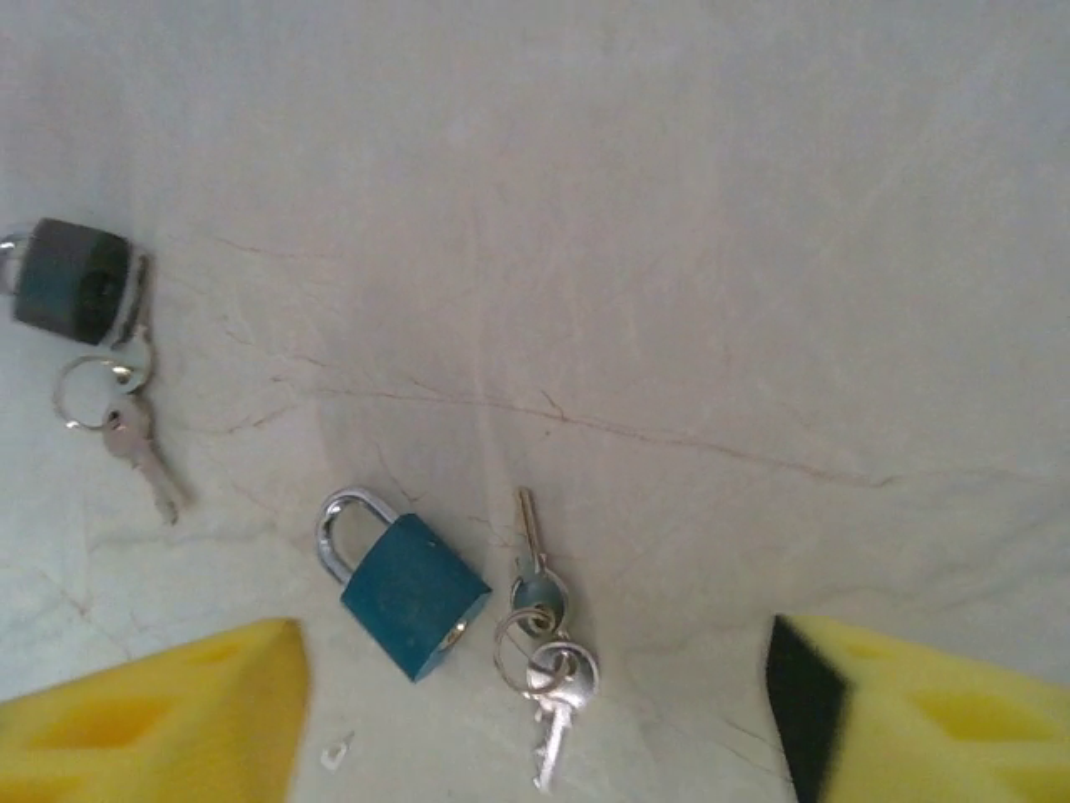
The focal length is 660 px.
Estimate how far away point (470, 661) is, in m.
0.138
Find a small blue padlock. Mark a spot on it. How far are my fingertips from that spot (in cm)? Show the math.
Where the fingertips would meet: pixel (537, 651), depth ≈ 9.3 cm
Small blue padlock: pixel (408, 594), depth ≈ 13.2 cm
Forward = object depth - fingertip depth = 13.2 - 9.3 = 3.9 cm
Right of the fingertips ≈ -2.5 cm
Down from the fingertips ≈ 0.3 cm
Distance = √(forward² + right² + down²) = √(3.9² + (-2.5)² + 0.3²) = 4.6 cm
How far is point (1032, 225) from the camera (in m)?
0.110
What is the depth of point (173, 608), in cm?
16.8
